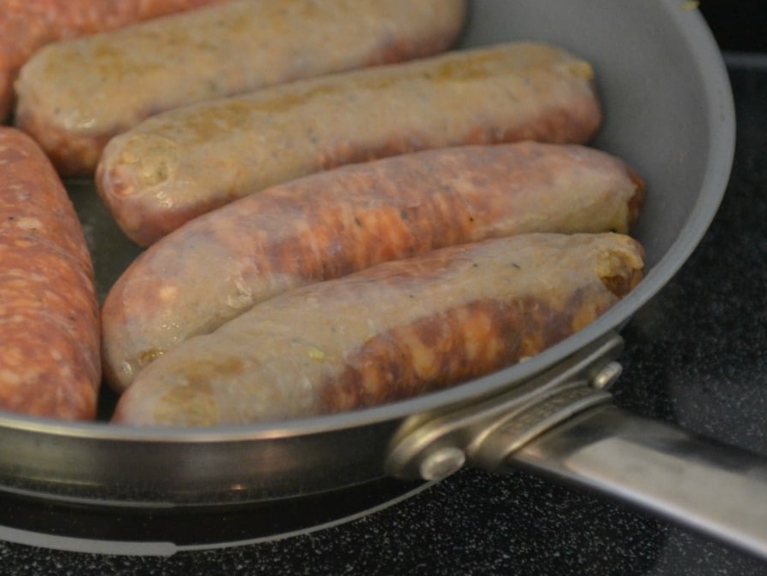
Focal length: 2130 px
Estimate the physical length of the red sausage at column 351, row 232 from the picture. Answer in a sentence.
Measured along its longest side, the red sausage at column 351, row 232 is about 120 mm.

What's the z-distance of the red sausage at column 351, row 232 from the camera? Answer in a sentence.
The picture puts the red sausage at column 351, row 232 at a depth of 479 mm.

